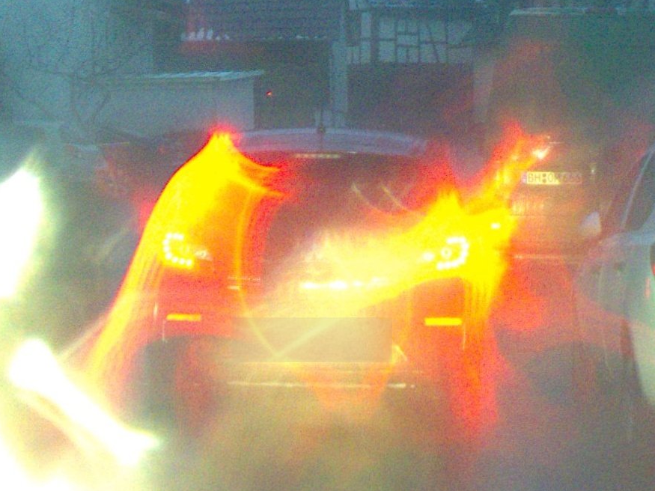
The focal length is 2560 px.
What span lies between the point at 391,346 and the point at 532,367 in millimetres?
653

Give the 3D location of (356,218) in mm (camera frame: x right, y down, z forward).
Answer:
(131, -120, 11631)

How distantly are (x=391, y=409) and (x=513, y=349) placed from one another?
24.4 inches

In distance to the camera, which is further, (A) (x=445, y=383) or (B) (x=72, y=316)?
(B) (x=72, y=316)

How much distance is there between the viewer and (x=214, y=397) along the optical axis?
38.2 ft

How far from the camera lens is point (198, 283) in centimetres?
1174

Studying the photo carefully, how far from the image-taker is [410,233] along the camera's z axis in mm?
11672

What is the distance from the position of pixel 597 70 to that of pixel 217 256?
1073 cm

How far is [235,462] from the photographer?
37.9ft

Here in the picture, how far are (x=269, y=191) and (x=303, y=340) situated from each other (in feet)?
2.27

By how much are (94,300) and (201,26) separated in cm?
5670

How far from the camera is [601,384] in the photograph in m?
11.0

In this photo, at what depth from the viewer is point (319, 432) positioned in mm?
11601

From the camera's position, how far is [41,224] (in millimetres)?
13358

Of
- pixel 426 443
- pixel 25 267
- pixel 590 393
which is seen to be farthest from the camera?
pixel 25 267

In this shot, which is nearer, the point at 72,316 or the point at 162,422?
the point at 162,422

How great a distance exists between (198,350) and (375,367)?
2.64 feet

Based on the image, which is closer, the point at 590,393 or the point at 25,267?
the point at 590,393

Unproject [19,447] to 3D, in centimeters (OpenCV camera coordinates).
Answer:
(-159, 104, 1327)

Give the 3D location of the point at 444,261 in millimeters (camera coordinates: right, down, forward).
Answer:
(533, 72, 11710)

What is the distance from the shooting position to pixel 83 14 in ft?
183

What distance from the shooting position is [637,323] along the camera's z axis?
38.0ft

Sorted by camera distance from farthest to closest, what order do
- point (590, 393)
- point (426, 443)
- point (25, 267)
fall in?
point (25, 267) → point (426, 443) → point (590, 393)
